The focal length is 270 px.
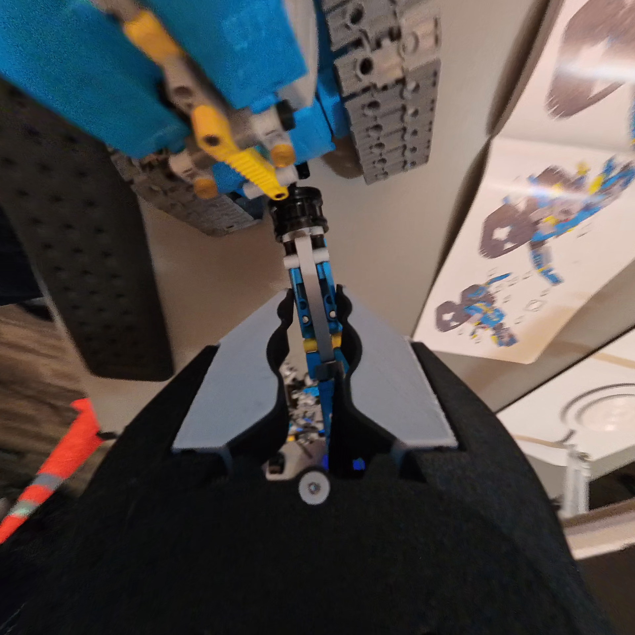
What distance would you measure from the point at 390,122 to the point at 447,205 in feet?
0.394

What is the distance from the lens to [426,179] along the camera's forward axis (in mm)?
193

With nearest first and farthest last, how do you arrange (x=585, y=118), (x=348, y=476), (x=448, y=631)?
(x=448, y=631), (x=348, y=476), (x=585, y=118)

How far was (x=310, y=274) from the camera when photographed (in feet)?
0.439

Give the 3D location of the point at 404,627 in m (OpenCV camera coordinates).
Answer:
(0.012, 0.043, 0.037)

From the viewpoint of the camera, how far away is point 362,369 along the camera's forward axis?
84 millimetres

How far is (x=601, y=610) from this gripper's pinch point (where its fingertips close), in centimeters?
31.5

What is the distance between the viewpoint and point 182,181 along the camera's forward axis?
11.3 centimetres

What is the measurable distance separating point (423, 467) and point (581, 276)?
9.89 inches

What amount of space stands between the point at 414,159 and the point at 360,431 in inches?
4.91

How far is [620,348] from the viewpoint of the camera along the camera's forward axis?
0.822 feet

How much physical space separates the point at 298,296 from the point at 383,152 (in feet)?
0.257

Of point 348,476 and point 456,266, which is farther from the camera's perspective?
point 456,266

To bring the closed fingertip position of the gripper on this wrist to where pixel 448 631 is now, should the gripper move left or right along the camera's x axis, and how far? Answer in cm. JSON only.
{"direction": "right", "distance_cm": 1.9}

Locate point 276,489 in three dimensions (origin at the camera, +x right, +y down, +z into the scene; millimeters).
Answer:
(-8, 33, 51)

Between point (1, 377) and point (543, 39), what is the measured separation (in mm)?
2659

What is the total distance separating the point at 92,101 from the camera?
0.067 m

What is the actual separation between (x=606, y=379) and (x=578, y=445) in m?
0.120

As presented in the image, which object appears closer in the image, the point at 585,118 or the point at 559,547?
the point at 559,547

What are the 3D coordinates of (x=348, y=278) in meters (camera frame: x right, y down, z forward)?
(0.029, -0.036, 0.246)

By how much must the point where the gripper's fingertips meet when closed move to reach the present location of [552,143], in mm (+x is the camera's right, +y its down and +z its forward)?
(148, -94, 15)

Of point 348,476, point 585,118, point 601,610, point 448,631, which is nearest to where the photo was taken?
point 448,631

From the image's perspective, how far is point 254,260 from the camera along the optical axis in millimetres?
246

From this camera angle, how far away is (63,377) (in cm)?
160.1

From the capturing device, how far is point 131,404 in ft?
1.343

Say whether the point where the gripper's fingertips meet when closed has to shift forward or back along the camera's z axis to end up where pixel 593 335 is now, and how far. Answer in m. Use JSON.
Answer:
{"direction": "forward", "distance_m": 0.098}

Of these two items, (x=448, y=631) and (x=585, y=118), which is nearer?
(x=448, y=631)
